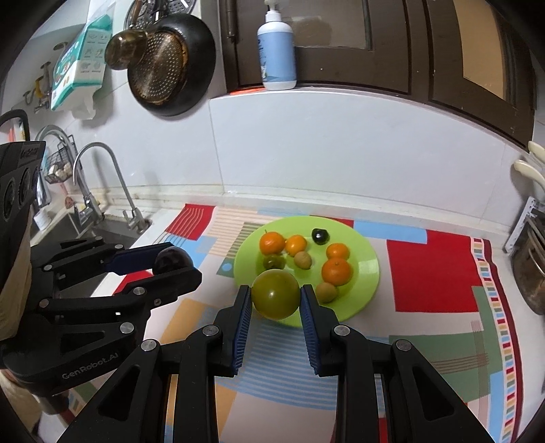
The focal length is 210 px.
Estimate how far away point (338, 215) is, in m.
0.384
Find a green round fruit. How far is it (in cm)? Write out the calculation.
Location: (275, 289)
Edges: (275, 269), (275, 320)
Apparent size = 320 - 269 = 51 px
Actual size ≈ 2.8 cm
Depth = focal length · actual size / apparent size = 210 · 2.8 / 51 = 11.5 cm
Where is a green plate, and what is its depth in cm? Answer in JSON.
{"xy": [354, 294], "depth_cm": 25.9}
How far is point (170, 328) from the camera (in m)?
0.245
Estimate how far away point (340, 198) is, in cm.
37.8
